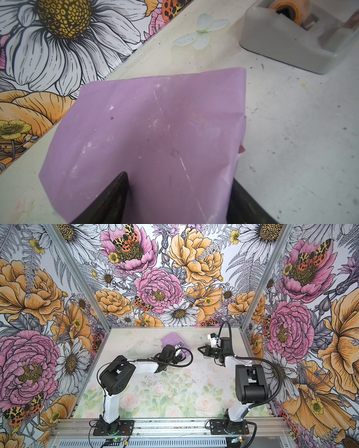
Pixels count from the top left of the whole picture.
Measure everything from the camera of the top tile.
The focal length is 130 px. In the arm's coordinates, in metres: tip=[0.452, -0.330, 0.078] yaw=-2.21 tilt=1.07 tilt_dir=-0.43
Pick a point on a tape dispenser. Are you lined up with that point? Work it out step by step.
Tape dispenser: pixel (282, 44)
Where the gripper would land if lowered straight down: (173, 180)
Offset right in the image ~ 0.133 m
Offset up in the image ~ 0.141 m
Image right, in the arm's axes = (cos(yaw), sin(yaw)) = (cos(-2.21), sin(-2.21)) = (-0.597, -0.803)
Image up, in the arm's axes = (-sin(yaw), cos(yaw)) = (0.803, -0.597)
Move = offset right * image right + offset up * image up = 0.133 * (-0.597, -0.803) + 0.141 * (0.803, -0.597) = (0.034, -0.191) m
Goal = tip + move = (0.452, -0.330) + (0.034, -0.191) = (0.486, -0.521) m
Distance to move = sqrt(0.034**2 + (-0.191)**2) = 0.194 m
Lined up (within 0.02 m)? 0.194 >= 0.02, so no
